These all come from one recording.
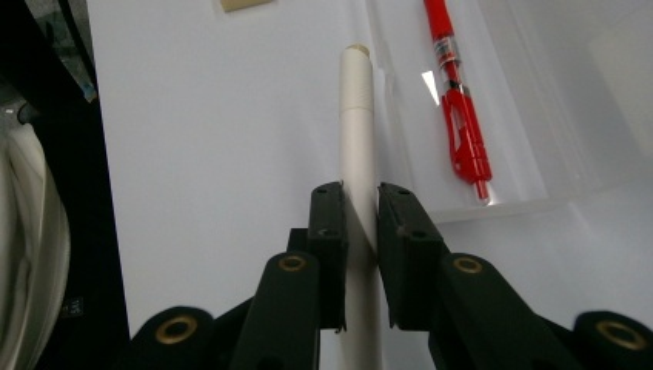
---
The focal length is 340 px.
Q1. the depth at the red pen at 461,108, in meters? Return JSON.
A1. {"result_m": 0.166}

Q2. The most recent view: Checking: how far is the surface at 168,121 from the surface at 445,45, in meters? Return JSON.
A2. {"result_m": 0.160}

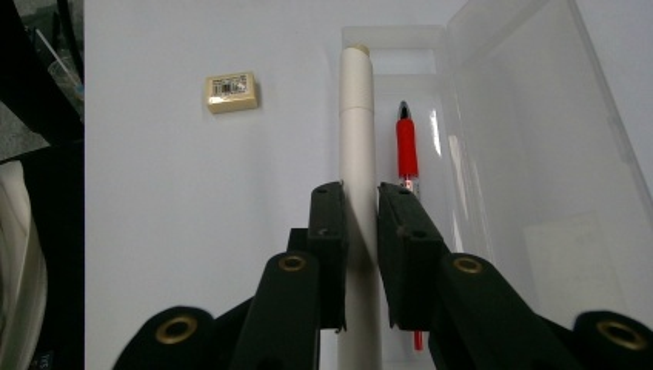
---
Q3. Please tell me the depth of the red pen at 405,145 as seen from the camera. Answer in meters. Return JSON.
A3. {"result_m": 0.205}

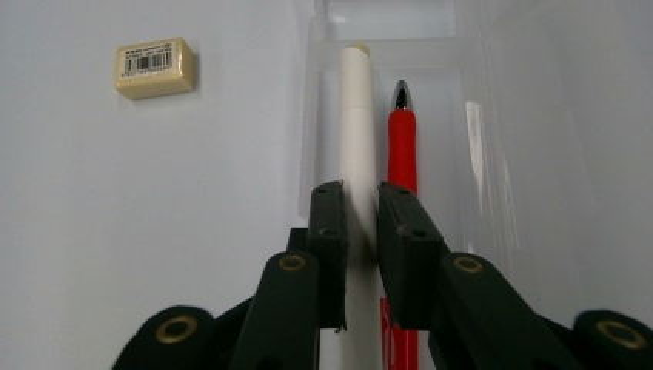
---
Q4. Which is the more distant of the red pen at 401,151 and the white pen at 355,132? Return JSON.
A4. {"result": "red pen"}

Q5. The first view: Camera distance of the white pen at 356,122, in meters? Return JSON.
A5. {"result_m": 0.097}

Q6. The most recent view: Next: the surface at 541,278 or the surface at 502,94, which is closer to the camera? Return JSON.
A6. {"result": "surface at 541,278"}

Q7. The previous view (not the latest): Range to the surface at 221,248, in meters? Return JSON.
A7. {"result_m": 0.198}

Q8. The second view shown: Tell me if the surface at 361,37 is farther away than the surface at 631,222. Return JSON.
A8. {"result": true}

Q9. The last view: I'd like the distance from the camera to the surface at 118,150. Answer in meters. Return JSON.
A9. {"result_m": 0.158}

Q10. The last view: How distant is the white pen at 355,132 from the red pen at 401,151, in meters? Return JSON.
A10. {"result_m": 0.042}

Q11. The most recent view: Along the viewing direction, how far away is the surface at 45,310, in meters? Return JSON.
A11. {"result_m": 0.141}

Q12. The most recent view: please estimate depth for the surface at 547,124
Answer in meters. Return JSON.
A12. {"result_m": 0.143}

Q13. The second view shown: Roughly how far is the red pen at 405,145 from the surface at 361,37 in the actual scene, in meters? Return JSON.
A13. {"result_m": 0.095}

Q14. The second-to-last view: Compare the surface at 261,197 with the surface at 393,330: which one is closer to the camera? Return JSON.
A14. {"result": "surface at 393,330"}

